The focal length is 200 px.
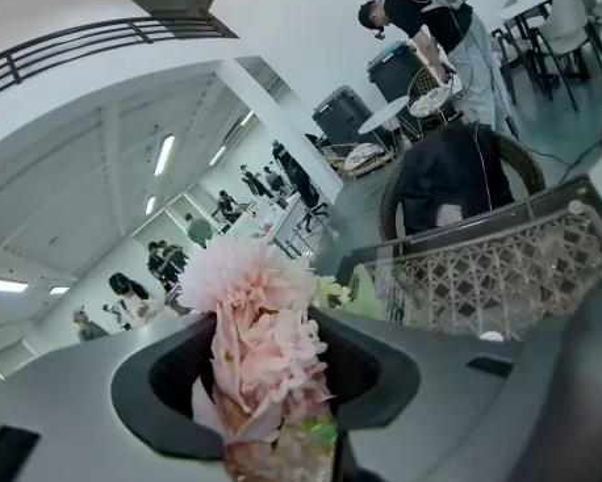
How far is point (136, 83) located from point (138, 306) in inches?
80.51

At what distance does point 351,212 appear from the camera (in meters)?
2.201

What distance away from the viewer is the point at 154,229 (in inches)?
166.68

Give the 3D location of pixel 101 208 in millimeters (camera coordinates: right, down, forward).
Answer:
(-3661, -500, 2524)

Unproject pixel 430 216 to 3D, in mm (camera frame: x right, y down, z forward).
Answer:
(447, -74, 643)

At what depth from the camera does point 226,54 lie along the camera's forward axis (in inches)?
69.25

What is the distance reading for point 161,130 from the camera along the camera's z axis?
2.366m

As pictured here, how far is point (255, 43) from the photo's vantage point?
6.905ft

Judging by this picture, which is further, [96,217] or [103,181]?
[96,217]

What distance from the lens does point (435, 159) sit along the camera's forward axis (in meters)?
0.632

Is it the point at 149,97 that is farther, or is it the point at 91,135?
the point at 149,97

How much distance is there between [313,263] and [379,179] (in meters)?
1.244

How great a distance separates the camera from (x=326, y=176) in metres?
2.604

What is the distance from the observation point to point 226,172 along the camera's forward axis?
15.023 feet

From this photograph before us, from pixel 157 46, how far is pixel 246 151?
3.568 m

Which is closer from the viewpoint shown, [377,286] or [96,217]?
[377,286]

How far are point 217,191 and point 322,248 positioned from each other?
3.602 metres
